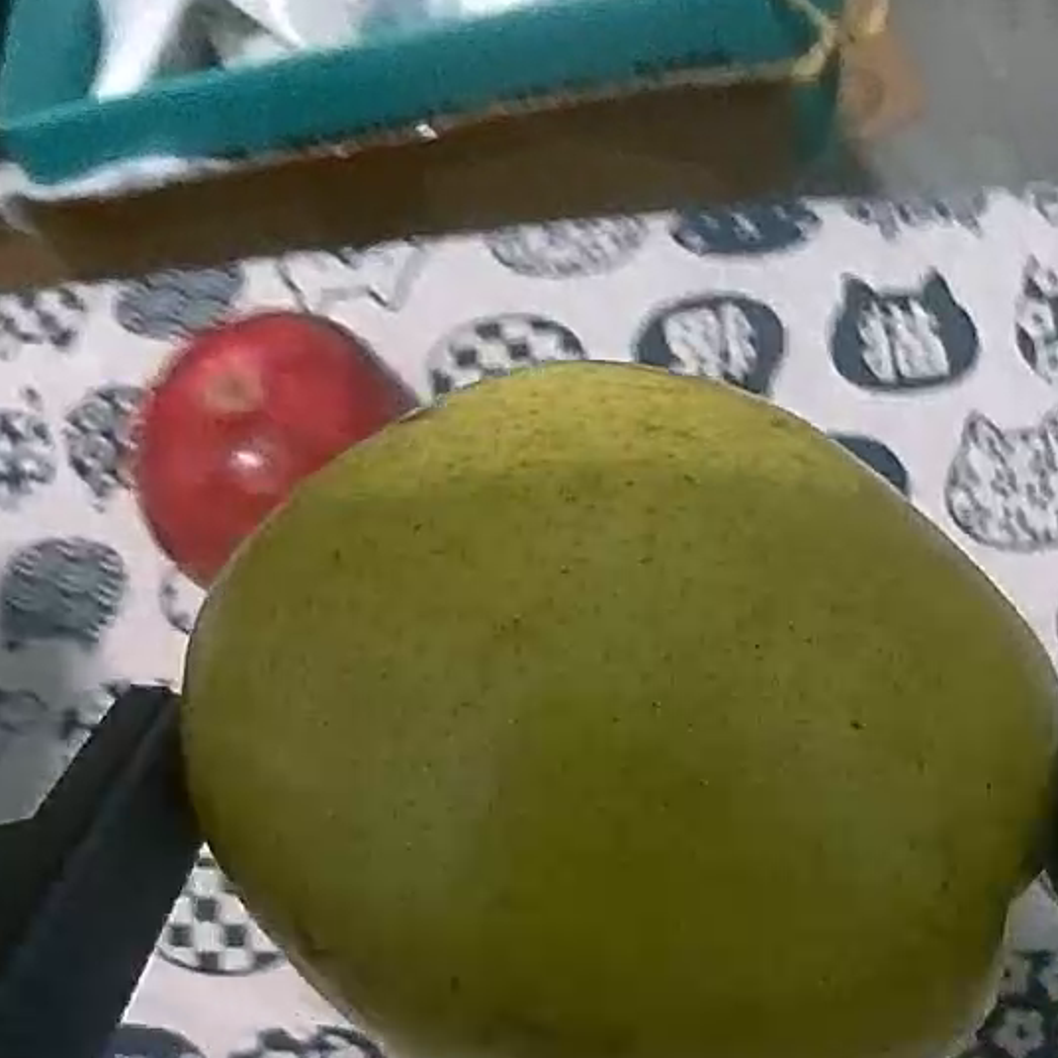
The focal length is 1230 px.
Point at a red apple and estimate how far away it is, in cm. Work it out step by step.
Pixel: (256, 400)
Edge pixels: (142, 510), (348, 335)
Size in the image = √((348 − 142)² + (510 − 335)²) = 270 px
Actual size ≈ 6.3 cm
Depth = focal length × actual size / size in the image = 1230 × 6.3 / 270 = 28.7 cm
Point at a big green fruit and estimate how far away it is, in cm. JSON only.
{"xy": [608, 738], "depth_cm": 9.0}
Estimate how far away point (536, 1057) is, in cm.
9.2
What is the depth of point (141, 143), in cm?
46.0
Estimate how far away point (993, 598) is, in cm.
10.5
